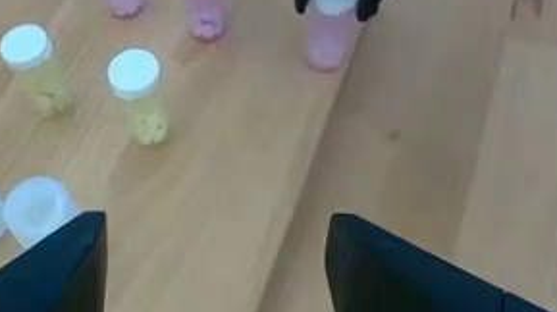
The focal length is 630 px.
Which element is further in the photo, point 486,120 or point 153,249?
point 486,120

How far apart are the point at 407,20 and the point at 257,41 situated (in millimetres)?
127

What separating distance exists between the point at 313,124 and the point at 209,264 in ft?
0.337

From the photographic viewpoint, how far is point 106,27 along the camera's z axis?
0.400 metres

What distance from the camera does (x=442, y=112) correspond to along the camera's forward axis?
1.404ft

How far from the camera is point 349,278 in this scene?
0.099 metres

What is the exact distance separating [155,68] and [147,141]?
58 millimetres

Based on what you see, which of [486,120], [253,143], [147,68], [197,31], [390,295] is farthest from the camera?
[486,120]

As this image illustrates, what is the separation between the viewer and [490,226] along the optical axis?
0.391 metres

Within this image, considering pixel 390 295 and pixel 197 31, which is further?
pixel 197 31

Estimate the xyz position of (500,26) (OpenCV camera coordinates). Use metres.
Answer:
(0.150, -0.090, 0.465)

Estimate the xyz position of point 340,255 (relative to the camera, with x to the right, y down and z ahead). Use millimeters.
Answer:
(9, 16, 102)

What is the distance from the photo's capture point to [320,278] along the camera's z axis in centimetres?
37.0

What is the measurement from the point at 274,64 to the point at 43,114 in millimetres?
145

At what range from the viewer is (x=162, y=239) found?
331 mm

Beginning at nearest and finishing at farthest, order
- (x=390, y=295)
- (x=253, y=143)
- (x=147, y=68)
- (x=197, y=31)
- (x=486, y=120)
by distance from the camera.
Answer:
1. (x=390, y=295)
2. (x=147, y=68)
3. (x=253, y=143)
4. (x=197, y=31)
5. (x=486, y=120)

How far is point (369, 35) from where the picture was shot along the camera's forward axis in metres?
0.458

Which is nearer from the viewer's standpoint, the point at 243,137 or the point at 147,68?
the point at 147,68

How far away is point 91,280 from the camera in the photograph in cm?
8.8

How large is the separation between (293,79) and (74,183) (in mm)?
145

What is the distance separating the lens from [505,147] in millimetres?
416

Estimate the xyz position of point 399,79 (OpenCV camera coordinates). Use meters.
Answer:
(0.078, -0.051, 0.439)

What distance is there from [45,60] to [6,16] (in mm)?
180
